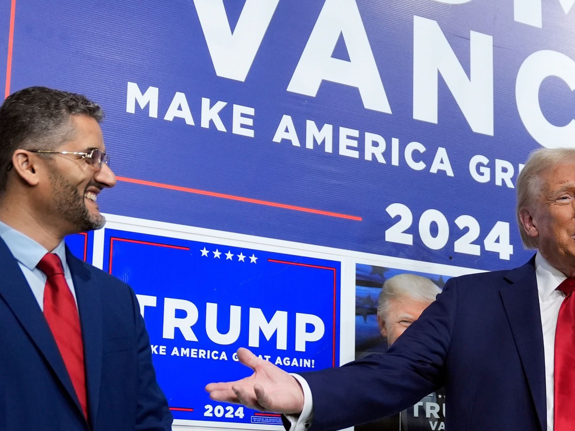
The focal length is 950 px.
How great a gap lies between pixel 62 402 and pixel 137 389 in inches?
9.4

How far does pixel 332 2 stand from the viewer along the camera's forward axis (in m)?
3.05

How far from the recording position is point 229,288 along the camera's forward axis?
105 inches

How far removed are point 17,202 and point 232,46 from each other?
1005 mm

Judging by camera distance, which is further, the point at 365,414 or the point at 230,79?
the point at 230,79

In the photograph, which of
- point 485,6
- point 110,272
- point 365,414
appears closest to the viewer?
point 365,414

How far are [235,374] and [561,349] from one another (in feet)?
3.02

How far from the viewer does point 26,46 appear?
8.45 ft

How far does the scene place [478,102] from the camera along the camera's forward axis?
3224 millimetres

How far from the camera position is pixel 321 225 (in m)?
2.84

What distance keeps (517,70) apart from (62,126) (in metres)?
1.79

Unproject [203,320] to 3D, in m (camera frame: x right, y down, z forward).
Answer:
(-0.23, 0.29, 2.62)

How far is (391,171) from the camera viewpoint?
301 centimetres

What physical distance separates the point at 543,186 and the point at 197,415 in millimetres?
1097

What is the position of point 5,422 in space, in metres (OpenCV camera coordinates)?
(-0.50, 0.37, 1.74)

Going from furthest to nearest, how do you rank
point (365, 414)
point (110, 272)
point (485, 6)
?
point (485, 6), point (110, 272), point (365, 414)

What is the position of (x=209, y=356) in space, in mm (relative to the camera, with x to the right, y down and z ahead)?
(-210, 384, 2601)

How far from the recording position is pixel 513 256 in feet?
10.2

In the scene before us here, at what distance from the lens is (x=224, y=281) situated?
266 centimetres

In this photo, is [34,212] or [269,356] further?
[269,356]

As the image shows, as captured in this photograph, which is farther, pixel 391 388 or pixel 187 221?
pixel 187 221

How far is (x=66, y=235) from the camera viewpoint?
2.24 metres

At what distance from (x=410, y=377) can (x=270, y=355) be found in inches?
25.8
